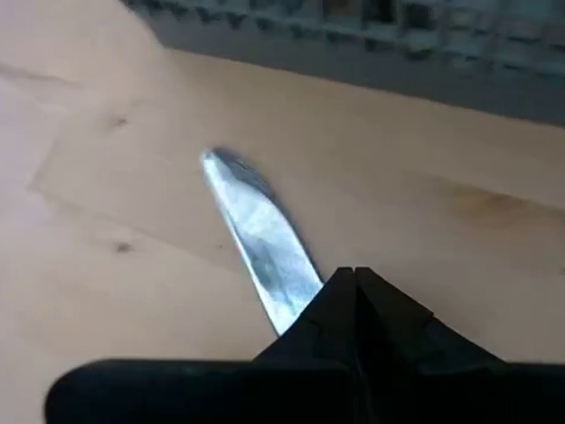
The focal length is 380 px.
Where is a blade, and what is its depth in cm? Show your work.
Position in the image: (273, 252)
Opposite edges: (238, 245), (288, 220)
Apparent size = sqrt((288 - 238)**2 + (245 - 220)**2) = 56 px
Physical size ~ 1.8 cm
Depth = focal length * physical size / apparent size = 380 * 1.8 / 56 = 12.2 cm
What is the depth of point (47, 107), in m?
0.160
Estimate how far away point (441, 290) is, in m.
0.108
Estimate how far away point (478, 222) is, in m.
0.111
